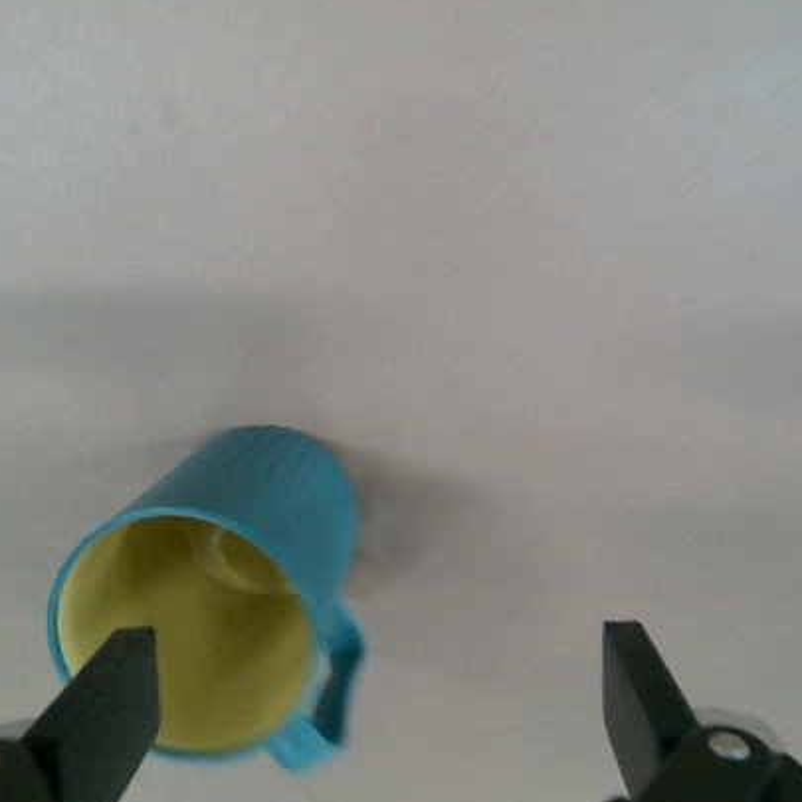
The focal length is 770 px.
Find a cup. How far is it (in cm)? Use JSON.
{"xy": [226, 559], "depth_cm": 30.2}
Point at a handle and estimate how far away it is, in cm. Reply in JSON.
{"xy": [315, 737], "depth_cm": 27.1}
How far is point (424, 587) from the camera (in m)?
0.31
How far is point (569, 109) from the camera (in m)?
0.28
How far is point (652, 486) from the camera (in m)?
0.30
